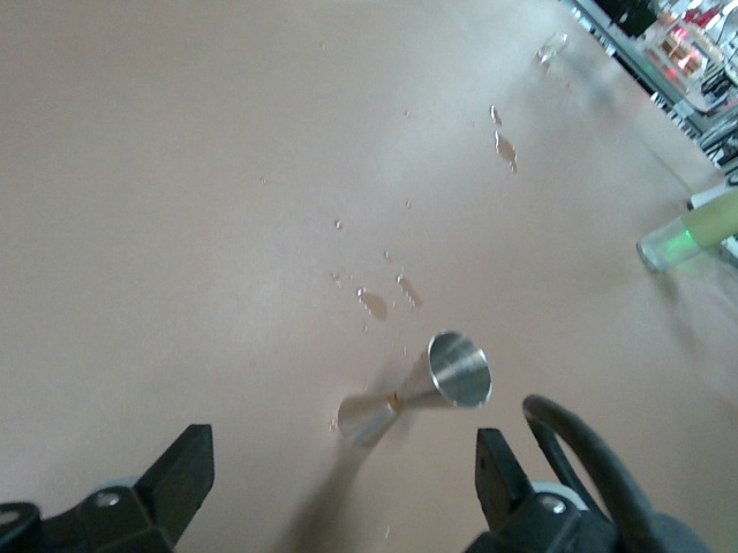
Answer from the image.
**Depth estimate for the spot at (x=522, y=39), please. Use mm. A rough figure will do.**
1118mm or so.

**what is distance of the spot at (x=415, y=20) to the camera
Use mm. A rough figure will do.**
It's about 801mm away.

**Guess how far the spot at (x=578, y=73) is from the lens. Use mm. A rough figure will do.**
That's 1239mm.

**Is the spot at (x=165, y=431) further back in the scene than the spot at (x=638, y=436)?**
No.

**How far do you reckon the spot at (x=578, y=73) is from the spot at (x=522, y=39)? Use mm. A rough figure will do.**
Approximately 232mm.

